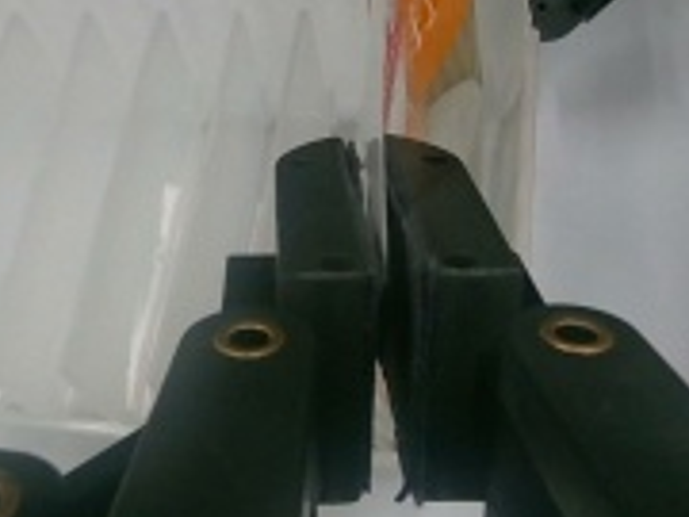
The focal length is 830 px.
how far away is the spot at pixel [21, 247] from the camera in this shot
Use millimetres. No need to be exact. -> 300 millimeters
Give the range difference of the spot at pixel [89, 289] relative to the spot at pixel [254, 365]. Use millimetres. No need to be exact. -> 217 millimeters
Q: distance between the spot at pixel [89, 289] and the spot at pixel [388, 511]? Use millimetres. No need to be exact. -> 128 millimeters
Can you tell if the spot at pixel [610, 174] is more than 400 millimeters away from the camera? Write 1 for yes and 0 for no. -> 0
